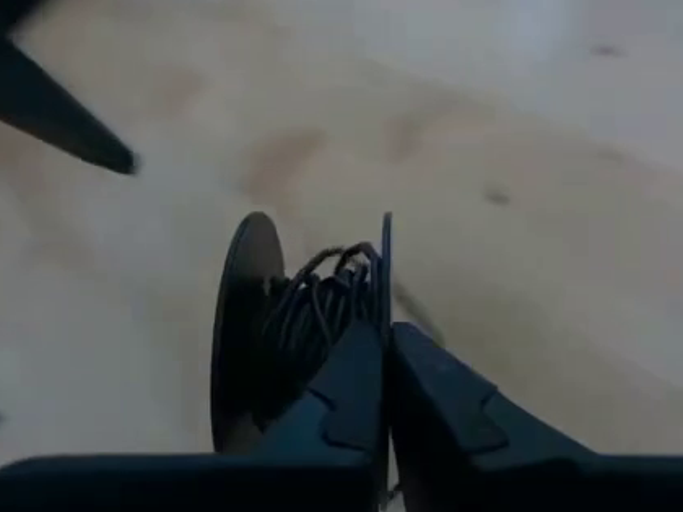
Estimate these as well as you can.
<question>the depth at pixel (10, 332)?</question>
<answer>Roughly 26.5 cm.</answer>
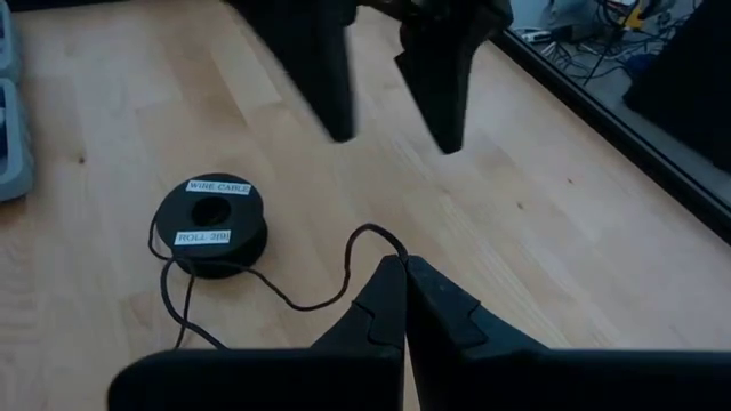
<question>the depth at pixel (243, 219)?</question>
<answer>Roughly 24.6 cm.</answer>
